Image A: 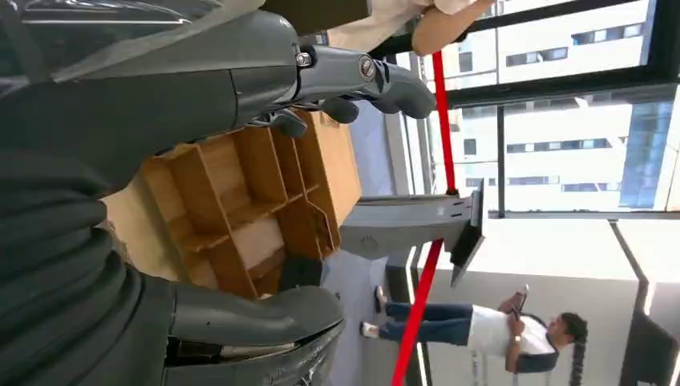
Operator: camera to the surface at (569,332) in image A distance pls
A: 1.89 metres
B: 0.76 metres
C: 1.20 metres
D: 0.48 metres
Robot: A: 1.89 metres
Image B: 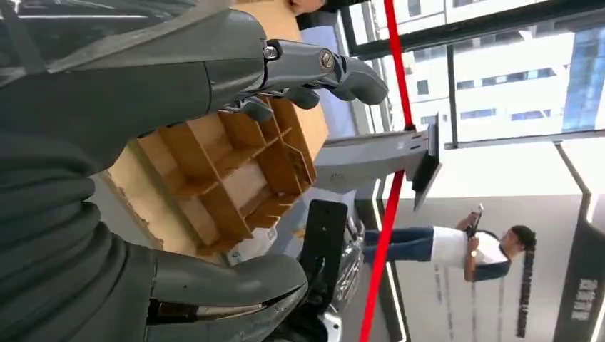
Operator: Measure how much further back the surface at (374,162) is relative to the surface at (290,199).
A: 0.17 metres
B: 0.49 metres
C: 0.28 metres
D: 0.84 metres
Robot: D: 0.84 metres
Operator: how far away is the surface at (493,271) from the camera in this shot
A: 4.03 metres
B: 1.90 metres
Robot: B: 1.90 metres
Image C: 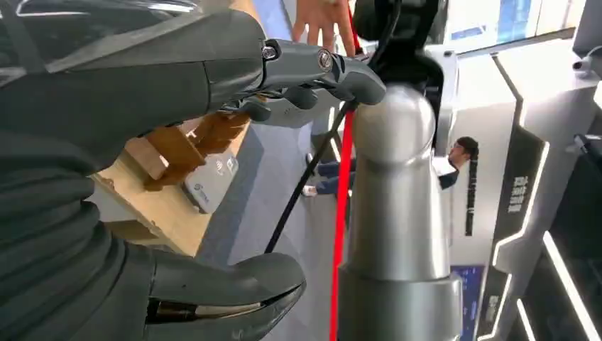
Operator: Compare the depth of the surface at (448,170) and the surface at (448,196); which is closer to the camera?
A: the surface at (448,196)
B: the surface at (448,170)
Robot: B: the surface at (448,170)
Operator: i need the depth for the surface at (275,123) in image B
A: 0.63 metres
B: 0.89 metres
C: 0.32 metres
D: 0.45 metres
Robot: D: 0.45 metres
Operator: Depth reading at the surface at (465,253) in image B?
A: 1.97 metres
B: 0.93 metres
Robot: A: 1.97 metres
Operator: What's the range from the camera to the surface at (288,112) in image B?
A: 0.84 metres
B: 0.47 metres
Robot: B: 0.47 metres
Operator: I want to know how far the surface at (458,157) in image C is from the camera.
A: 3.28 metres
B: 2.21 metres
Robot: B: 2.21 metres
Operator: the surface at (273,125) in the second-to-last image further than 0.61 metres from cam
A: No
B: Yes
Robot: A: No
